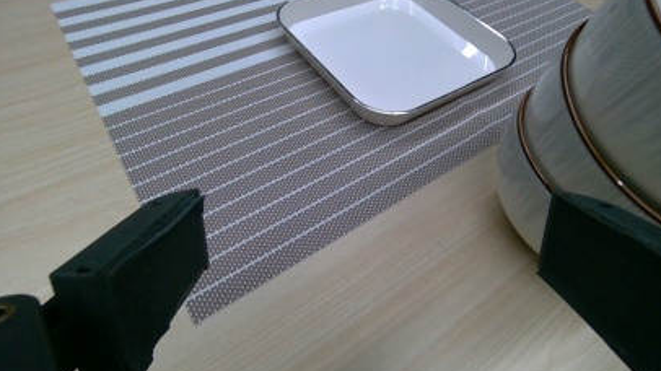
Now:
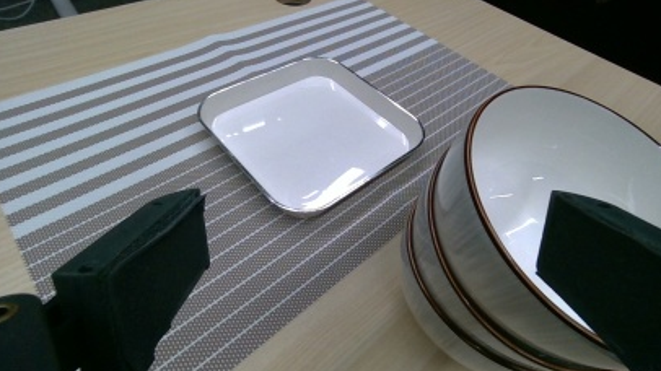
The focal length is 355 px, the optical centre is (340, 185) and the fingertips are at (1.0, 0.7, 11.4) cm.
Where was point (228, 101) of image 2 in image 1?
[308, 11]
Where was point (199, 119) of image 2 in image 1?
[279, 24]
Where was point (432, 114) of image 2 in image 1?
[522, 41]
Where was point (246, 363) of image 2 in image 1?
[313, 258]
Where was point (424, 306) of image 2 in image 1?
[526, 205]
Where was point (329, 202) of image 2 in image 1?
[412, 110]
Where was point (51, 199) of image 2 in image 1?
[132, 86]
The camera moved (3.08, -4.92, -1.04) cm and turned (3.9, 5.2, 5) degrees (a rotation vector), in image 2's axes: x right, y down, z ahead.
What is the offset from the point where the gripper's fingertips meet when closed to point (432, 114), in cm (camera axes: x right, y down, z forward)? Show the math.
In image 1: (522, 41)
Lens distortion: small
With the camera's turn undone = (522, 41) rotated by (-3.9, -5.2, -5) degrees = (468, 60)
Disparity in y = 60 - 114 = -54 px
Pixels from centre = 60 - 185 = -125 px
Depth = (focal length · move down - pixels from centre · move ahead) / disparity = (355 · (-4.92) - (-125) · (-1.04)) / (-54) = (-1746.6 - 130) / (-54) = -1876.6 / (-54) = 34.8 cm
Right of the camera = (x - centre x) · depth / focal length = (432 - 340) · 34.8 / 355 = 9.0 cm
Down from the camera = (y - centre y) · depth / focal length = (114 - 185) · 34.8 / 355 = -7.0 cm
From the fingertips = (right, down, depth) - fingertips = (9.0, -7.0, 34.8) - (1.0, 0.7, 11.4) = (8.0, -7.7, 23.4) cm
Would the fingertips close on that exact spot? no
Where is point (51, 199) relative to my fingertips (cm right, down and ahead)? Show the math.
In image 1: (132, 86)
Lens distortion: small
With the camera's turn undone = (132, 86) rotated by (-3.9, -5.2, -5) degrees = (83, 127)
Disparity in y = 127 - 199 = -72 px
Pixels from centre = 127 - 185 = -58 px
Depth = (focal length · move down - pixels from centre · move ahead) / disparity = (355 · (-4.92) - (-58) · (-1.04)) / (-72) = (-1746.6 - 60.32) / (-72) = -1806.92 / (-72) = 25.1 cm
Right of the camera ≈ -20.7 cm
Down from the camera ≈ 1.0 cm
From the fingertips = (right, down, depth) - fingertips = (-20.7, 1.0, 25.1) - (1.0, 0.7, 11.4) = (-21.7, 0.3, 13.7) cm
Would the fingertips close on that exact spot? no
